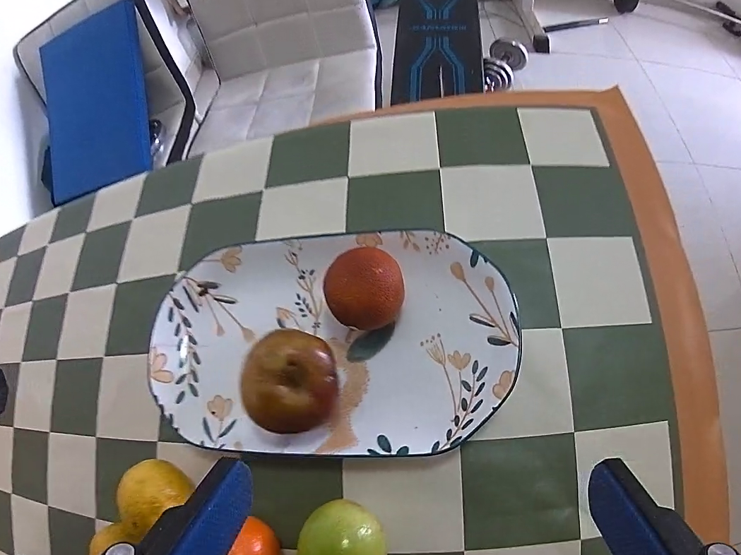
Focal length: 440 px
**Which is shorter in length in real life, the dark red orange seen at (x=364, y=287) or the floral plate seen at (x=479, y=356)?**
dark red orange

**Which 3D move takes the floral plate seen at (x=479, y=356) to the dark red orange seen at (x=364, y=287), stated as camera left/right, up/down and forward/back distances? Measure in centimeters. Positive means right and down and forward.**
-7.2, -4.2, -2.5

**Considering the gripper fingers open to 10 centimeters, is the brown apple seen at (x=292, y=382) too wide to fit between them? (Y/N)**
N

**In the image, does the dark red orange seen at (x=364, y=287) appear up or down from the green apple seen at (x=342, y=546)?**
up

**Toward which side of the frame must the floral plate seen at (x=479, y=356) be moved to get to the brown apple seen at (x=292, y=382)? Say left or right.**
left

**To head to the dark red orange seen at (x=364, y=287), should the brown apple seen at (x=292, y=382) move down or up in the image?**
up

